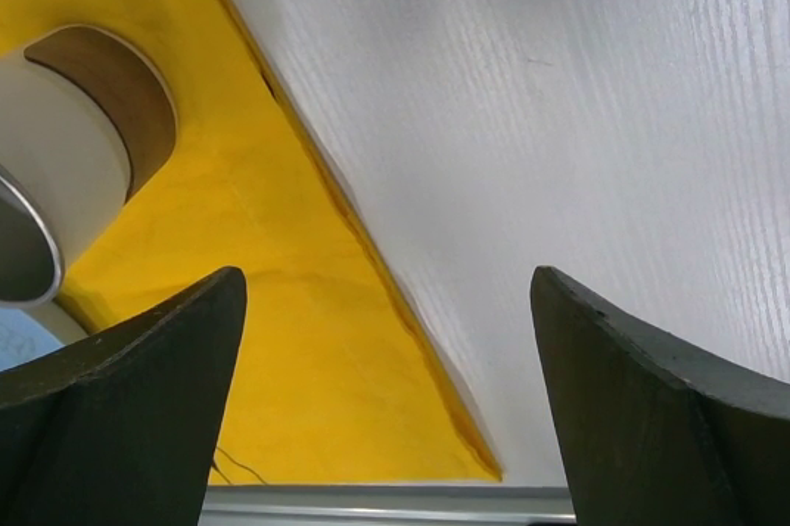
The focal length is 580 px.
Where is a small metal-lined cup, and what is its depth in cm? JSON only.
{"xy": [52, 131], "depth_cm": 17.7}
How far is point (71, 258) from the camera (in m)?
0.185
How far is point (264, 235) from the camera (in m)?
0.262
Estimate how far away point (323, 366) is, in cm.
31.3
